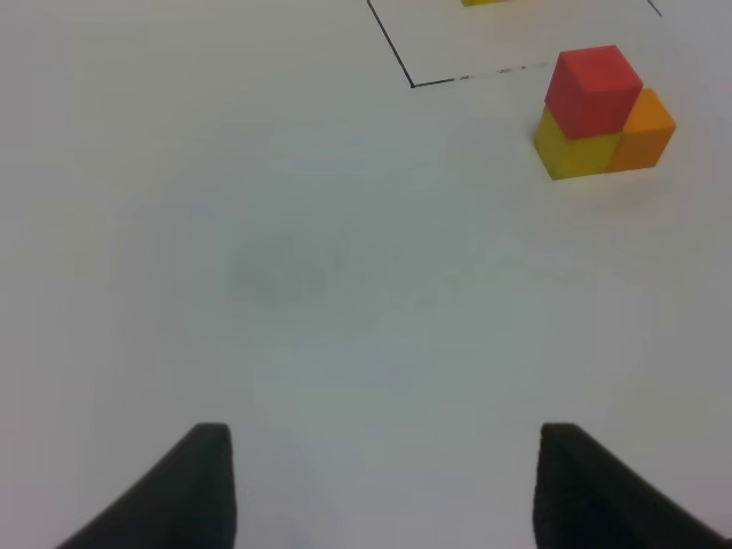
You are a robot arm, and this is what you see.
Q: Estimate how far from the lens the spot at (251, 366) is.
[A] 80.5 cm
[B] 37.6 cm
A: [B] 37.6 cm
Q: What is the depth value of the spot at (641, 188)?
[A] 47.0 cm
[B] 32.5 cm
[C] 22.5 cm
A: [A] 47.0 cm
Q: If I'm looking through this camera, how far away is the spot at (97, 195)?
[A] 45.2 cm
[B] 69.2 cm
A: [A] 45.2 cm
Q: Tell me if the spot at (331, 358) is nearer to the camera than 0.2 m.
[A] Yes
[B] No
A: [B] No
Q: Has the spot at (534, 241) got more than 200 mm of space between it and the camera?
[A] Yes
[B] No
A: [A] Yes
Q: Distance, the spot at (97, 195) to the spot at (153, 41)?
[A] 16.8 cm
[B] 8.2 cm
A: [A] 16.8 cm
